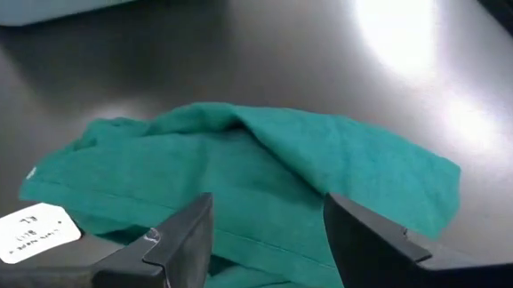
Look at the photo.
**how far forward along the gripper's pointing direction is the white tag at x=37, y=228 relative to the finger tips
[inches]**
2.9 in

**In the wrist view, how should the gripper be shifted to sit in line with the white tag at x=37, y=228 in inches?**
6.2 in to the left, 2.3 in down

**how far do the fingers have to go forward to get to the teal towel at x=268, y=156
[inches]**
2.9 in

